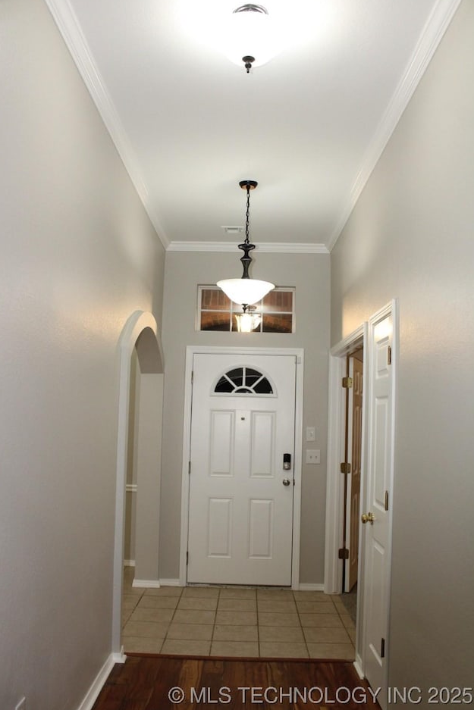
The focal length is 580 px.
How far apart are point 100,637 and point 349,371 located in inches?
113

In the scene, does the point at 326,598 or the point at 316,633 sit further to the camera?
the point at 326,598

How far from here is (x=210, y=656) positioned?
353 centimetres

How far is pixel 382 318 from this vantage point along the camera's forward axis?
9.99 ft

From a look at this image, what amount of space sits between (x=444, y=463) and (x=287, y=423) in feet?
10.2

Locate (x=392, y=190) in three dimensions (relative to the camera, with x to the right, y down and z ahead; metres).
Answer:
(0.76, -0.81, 2.86)

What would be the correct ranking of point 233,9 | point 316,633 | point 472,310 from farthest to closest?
point 316,633
point 233,9
point 472,310

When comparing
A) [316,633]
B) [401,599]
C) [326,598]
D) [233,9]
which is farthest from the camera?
[326,598]

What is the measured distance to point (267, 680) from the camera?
3251 millimetres

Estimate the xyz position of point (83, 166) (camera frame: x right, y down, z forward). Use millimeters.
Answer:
(-669, -825, 2540)

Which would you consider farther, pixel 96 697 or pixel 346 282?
pixel 346 282

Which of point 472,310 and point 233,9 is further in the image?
point 233,9

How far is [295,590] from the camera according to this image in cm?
494

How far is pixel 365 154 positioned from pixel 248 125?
725 mm

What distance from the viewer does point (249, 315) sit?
4370 millimetres

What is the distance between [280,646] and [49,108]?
3369mm

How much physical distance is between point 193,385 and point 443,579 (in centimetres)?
336

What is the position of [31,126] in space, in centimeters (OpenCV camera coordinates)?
(-67, -75, 190)

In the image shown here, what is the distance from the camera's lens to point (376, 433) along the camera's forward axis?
10.5 ft

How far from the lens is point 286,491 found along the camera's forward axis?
5.05 meters

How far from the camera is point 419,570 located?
7.44 ft

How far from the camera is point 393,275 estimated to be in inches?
111

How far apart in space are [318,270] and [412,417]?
292 centimetres
